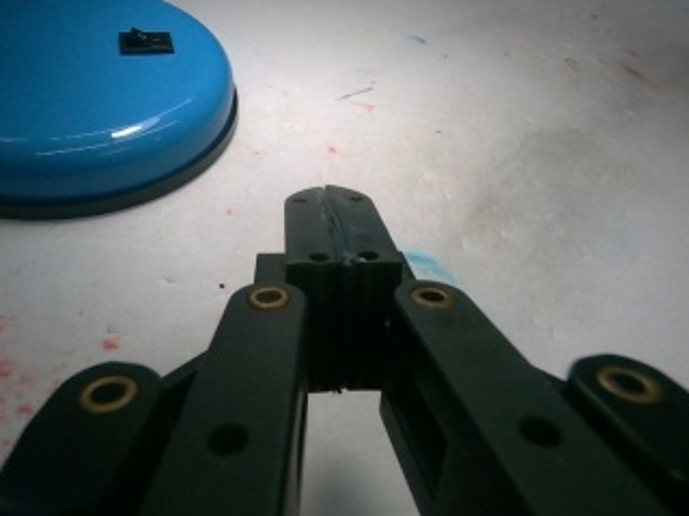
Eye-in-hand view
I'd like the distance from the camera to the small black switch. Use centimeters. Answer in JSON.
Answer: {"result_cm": 18.8}
